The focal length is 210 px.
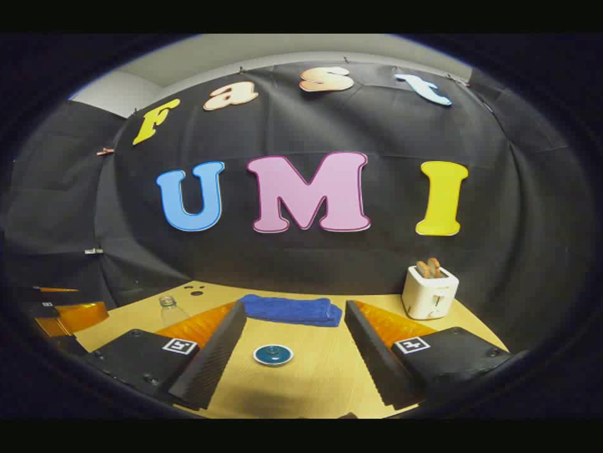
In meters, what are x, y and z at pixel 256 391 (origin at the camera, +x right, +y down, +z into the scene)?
(-0.085, 0.369, 0.277)

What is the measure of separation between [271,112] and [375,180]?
41.8cm

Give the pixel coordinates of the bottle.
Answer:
[171,310]

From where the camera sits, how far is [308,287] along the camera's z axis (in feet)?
2.27

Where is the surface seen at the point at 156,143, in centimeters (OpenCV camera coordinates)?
(-61.8, -43.6, 67.4)

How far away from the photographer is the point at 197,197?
69.4 centimetres

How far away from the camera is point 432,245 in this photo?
570 mm

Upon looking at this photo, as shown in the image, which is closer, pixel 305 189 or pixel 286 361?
pixel 286 361

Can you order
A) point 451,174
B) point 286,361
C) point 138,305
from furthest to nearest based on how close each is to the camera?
1. point 138,305
2. point 451,174
3. point 286,361

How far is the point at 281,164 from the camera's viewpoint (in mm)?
612

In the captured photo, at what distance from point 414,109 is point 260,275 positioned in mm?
865

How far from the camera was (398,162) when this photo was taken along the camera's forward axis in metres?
0.55

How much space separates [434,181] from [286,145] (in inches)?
18.91

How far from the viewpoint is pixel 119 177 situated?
2.455 feet

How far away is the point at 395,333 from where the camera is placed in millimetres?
91

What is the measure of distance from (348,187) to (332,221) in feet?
0.42

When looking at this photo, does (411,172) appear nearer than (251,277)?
Yes

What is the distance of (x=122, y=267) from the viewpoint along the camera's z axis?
81.2cm
